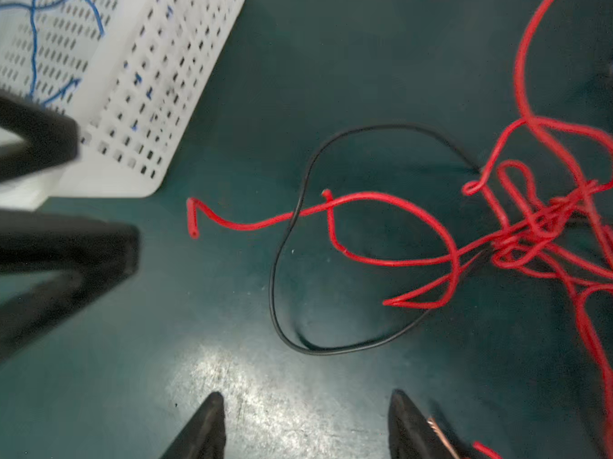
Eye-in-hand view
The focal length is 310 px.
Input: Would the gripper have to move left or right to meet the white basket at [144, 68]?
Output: Hmm, left.
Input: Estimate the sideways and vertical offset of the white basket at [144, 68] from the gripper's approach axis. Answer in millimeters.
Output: Shift 90 mm left and 89 mm up.
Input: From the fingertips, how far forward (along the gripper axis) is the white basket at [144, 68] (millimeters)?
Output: Roughly 134 mm.
